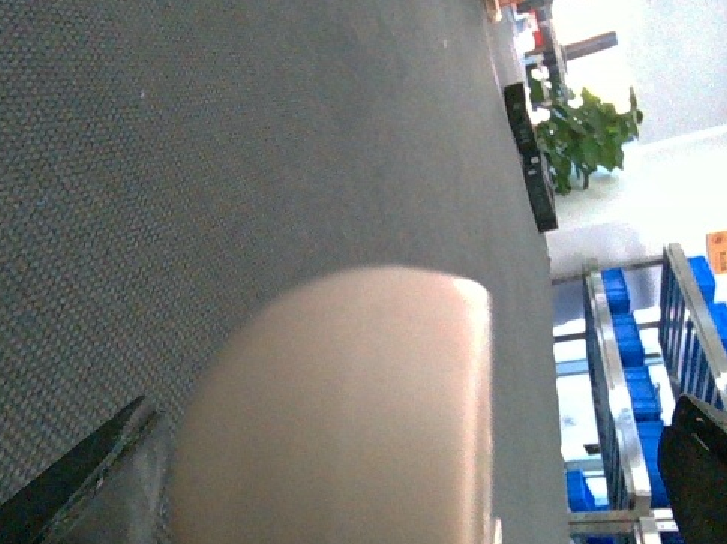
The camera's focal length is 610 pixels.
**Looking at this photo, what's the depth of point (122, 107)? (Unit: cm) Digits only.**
15.3

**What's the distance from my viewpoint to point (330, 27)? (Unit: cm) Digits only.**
31.7

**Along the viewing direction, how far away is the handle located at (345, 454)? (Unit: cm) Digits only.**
7.4

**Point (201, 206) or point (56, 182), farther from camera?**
point (201, 206)

